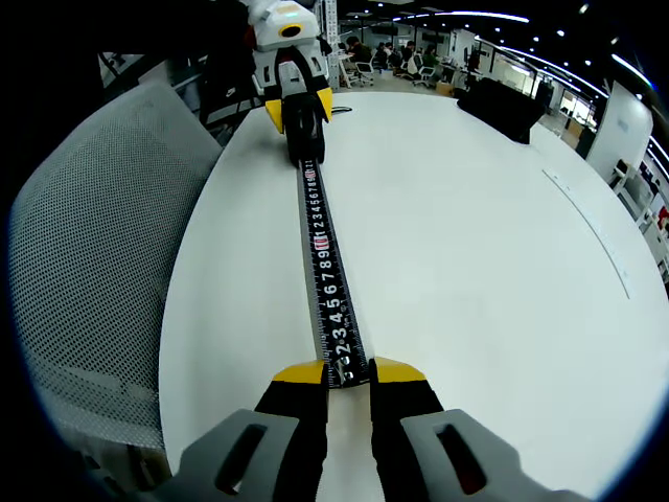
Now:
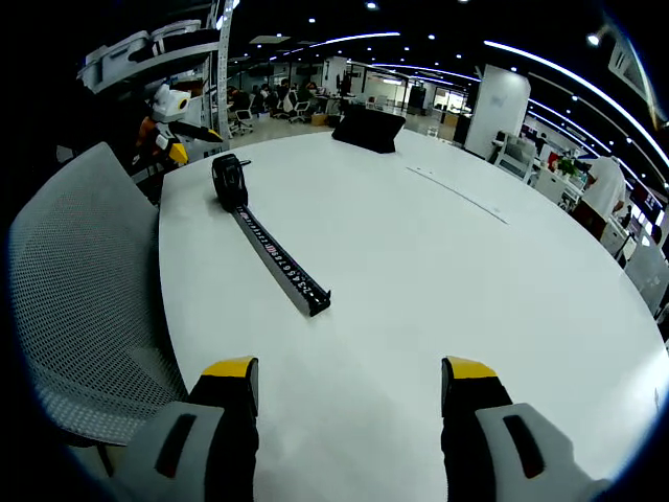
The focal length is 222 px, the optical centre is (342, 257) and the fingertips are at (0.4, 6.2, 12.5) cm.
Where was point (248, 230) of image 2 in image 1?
[305, 200]
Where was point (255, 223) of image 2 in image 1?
[319, 191]
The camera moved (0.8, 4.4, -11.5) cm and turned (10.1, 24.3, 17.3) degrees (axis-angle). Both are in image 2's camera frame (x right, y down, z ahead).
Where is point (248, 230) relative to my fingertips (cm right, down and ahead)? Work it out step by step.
Same point in image 1: (305, 200)
Lens distortion: too large to triangulate
Depth by eye ≈ 29.1 cm
Right of the camera ≈ -13.2 cm
Down from the camera ≈ -3.8 cm
Offset = (right, down, depth) - fingertips = (-13.2, -3.8, 29.1) - (0.4, 6.2, 12.5) = (-13.6, -10.0, 16.6) cm
Would closing now pinch that exact spot? no
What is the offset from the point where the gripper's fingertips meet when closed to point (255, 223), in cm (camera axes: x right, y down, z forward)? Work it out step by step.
Same point in image 1: (319, 191)
Lens distortion: too large to triangulate
Depth by eye ≈ 30.0 cm
Right of the camera ≈ -12.5 cm
Down from the camera ≈ -4.9 cm
Offset = (right, down, depth) - fingertips = (-12.5, -4.9, 30.0) - (0.4, 6.2, 12.5) = (-12.9, -11.1, 17.5) cm
Would closing now pinch that exact spot? no
